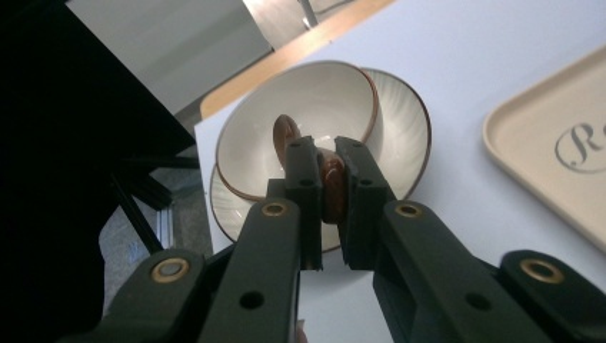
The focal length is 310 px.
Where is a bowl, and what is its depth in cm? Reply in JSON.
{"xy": [322, 92], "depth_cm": 23.2}
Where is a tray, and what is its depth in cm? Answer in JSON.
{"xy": [546, 127], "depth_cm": 20.2}
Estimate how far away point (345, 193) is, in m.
0.10
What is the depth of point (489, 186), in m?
0.20
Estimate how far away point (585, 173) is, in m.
0.18
